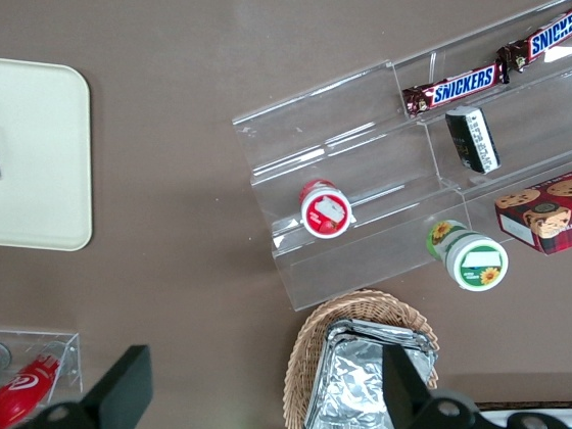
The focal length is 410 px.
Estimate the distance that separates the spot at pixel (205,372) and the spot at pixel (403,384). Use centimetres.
around 60.9 cm
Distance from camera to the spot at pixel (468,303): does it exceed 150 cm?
no
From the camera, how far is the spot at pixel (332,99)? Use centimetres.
around 55.0 cm
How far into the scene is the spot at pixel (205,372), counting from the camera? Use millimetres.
around 663 mm
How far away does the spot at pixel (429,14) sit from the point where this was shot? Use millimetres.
around 530 mm
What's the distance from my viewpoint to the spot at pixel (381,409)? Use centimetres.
around 57.5 cm
